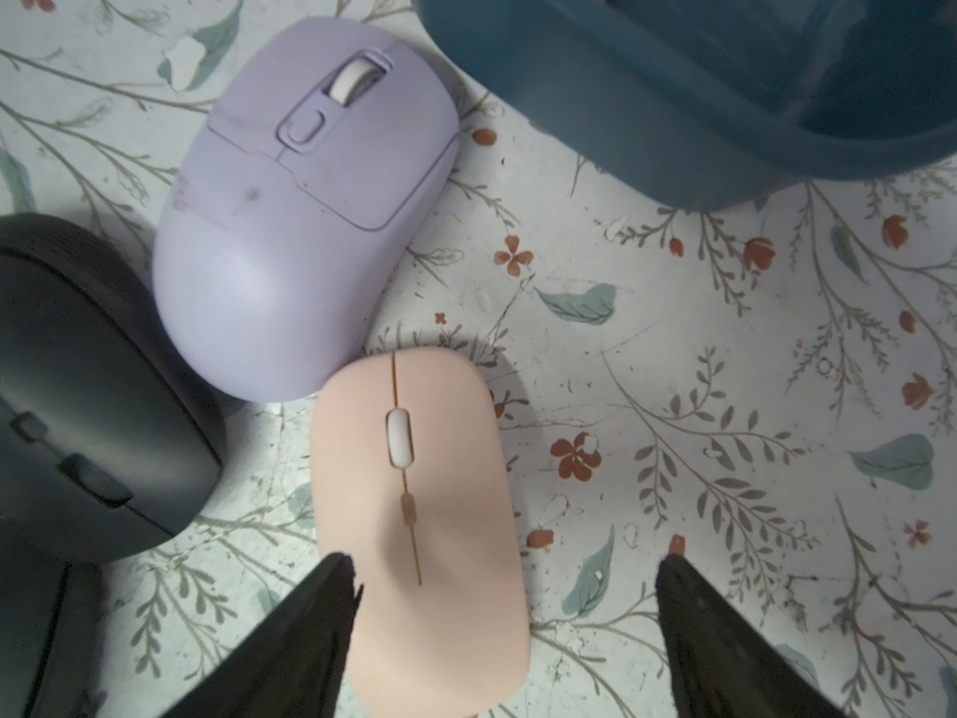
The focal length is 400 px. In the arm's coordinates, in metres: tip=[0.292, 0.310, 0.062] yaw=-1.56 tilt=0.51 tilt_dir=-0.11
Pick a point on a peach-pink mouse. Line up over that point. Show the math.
Peach-pink mouse: at (421, 509)
Going straight down, the gripper lands at: (501, 531)
Offset right in the picture ≈ -0.024 m
Offset up in the picture ≈ 0.007 m
Picture right, in the arm's axes = (cos(yaw), sin(yaw)) = (cos(-1.56), sin(-1.56)) = (0.011, -1.000)
Picture up, in the arm's axes = (-sin(yaw), cos(yaw)) = (1.000, 0.011)
Move = offset right × picture right + offset up × picture up = -0.024 × (0.011, -1.000) + 0.007 × (1.000, 0.011) = (0.007, 0.024) m
Goal = tip + move = (0.292, 0.310) + (0.007, 0.024) = (0.299, 0.334) m
Length of the move = √(0.007² + 0.024²) = 0.025 m
Lined up to begin with (within 0.02 m)? 0.025 ≥ 0.02, so no
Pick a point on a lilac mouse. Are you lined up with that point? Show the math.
Lilac mouse: at (308, 249)
Going straight down, the gripper lands at: (501, 531)
Offset right in the picture ≈ -0.050 m
Offset up in the picture ≈ 0.075 m
Picture right, in the arm's axes = (cos(yaw), sin(yaw)) = (cos(-1.56), sin(-1.56)) = (0.011, -1.000)
Picture up, in the arm's axes = (-sin(yaw), cos(yaw)) = (1.000, 0.011)
Move = offset right × picture right + offset up × picture up = -0.050 × (0.011, -1.000) + 0.075 × (1.000, 0.011) = (0.074, 0.051) m
Goal = tip + move = (0.292, 0.310) + (0.074, 0.051) = (0.366, 0.361) m
Length of the move = √(0.074² + 0.051²) = 0.090 m
Lined up (within 0.02 m)? 0.090 ≥ 0.02, so no
